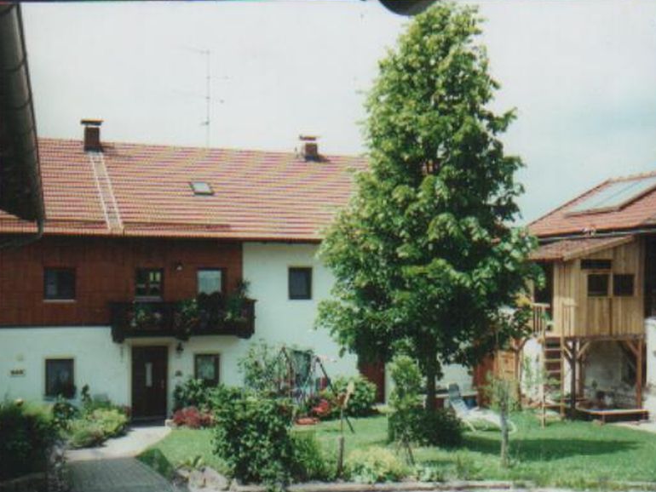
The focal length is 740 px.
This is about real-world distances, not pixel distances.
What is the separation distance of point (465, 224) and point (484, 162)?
1.29 m

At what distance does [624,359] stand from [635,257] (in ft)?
9.27

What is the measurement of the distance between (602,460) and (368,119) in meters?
7.40

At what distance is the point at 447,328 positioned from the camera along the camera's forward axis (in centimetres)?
1389

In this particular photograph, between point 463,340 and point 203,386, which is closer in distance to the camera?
point 463,340

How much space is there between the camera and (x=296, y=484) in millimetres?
10624

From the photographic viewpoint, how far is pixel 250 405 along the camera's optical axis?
36.0 ft

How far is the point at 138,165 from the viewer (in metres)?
18.8

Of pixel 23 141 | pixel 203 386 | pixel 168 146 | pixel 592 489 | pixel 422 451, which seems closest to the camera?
pixel 23 141

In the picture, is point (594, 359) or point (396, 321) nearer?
point (396, 321)

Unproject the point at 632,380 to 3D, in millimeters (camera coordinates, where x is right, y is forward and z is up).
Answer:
(7728, 18728, -3426)

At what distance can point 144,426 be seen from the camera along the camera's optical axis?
16.3 meters

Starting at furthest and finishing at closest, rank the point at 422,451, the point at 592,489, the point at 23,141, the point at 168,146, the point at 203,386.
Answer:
the point at 168,146 > the point at 203,386 > the point at 422,451 > the point at 592,489 > the point at 23,141

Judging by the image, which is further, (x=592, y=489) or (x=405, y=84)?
(x=405, y=84)

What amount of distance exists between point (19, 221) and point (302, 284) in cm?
702

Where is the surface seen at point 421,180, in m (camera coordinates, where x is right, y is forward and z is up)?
(1.81, 14.31, 1.28)

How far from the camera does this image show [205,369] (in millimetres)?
17718

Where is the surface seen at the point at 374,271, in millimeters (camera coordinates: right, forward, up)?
(884, 14061, -495)

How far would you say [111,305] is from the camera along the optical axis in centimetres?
1688

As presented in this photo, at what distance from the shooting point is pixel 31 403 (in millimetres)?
12310

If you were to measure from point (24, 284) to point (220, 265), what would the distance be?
4551 mm

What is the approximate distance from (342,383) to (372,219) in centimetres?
496

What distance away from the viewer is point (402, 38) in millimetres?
13824
